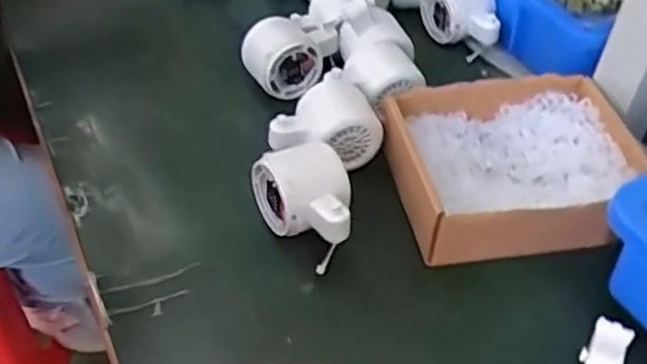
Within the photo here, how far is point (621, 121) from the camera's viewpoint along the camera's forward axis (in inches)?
20.25

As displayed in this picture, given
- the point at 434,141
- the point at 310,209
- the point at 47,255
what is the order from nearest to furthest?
the point at 310,209, the point at 434,141, the point at 47,255

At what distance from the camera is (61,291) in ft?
3.06

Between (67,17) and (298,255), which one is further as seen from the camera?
(67,17)

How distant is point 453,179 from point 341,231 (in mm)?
119

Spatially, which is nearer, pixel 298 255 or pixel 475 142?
pixel 298 255

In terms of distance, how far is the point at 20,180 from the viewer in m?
0.69

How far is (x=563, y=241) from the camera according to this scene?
47.6 cm

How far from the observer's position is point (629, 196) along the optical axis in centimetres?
41.2

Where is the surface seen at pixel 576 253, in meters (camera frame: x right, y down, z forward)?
(0.181, 0.051, 0.487)

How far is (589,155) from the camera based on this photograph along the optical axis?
0.52 meters

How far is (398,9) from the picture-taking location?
70.5 centimetres

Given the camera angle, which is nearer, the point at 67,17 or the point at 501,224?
the point at 501,224

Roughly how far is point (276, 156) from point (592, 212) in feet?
0.71

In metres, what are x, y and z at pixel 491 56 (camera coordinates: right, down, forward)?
(0.161, -0.121, 0.661)

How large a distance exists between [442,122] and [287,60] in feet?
0.46

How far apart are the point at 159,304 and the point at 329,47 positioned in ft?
0.94

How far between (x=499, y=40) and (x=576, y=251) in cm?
24.4

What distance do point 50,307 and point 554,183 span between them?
818 millimetres

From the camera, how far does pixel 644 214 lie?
40.6 cm

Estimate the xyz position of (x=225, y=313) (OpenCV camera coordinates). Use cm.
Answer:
(-6.4, 8.7, 44.2)

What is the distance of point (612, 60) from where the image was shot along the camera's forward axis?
1.688 ft

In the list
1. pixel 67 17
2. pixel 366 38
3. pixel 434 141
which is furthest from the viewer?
pixel 67 17
